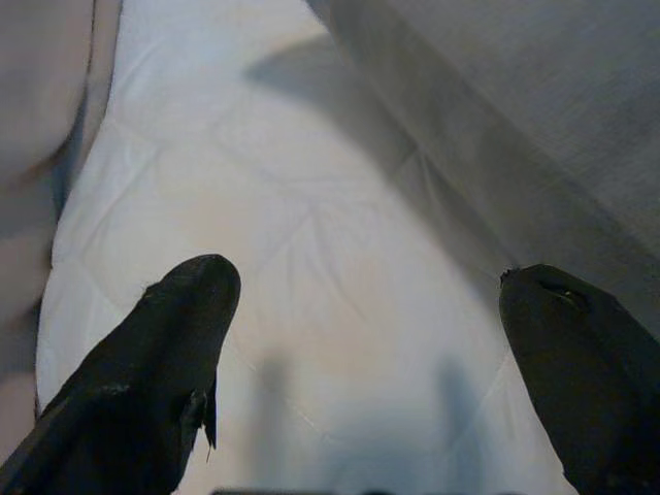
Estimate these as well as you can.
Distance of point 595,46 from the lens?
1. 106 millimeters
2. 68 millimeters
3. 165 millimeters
1
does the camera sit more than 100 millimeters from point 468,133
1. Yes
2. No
1
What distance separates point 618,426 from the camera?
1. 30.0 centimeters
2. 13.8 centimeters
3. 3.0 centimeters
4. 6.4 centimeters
4
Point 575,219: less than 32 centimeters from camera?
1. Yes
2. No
1
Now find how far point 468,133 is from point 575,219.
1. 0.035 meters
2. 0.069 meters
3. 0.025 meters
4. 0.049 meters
4
